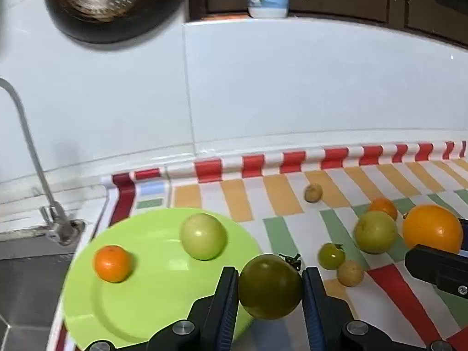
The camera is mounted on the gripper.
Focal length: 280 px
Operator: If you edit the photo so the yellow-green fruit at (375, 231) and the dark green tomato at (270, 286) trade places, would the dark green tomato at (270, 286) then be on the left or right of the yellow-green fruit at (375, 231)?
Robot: right
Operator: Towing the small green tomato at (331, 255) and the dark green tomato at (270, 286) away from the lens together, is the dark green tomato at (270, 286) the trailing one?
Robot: yes
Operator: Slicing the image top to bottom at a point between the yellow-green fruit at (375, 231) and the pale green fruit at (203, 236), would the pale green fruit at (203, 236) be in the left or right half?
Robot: left
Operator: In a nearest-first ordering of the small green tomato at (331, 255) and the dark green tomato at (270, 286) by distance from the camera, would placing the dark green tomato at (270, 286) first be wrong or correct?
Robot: correct
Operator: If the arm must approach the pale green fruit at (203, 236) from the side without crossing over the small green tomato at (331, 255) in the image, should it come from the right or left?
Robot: left
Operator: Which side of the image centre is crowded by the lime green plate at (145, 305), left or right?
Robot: left
